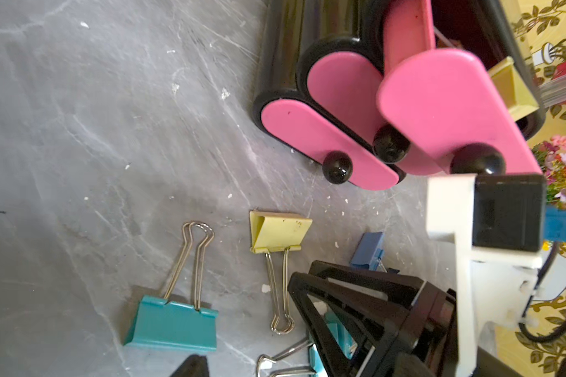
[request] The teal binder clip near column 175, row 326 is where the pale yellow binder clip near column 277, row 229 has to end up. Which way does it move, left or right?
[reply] Left
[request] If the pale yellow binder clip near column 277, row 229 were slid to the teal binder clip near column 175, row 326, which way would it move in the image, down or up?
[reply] Down
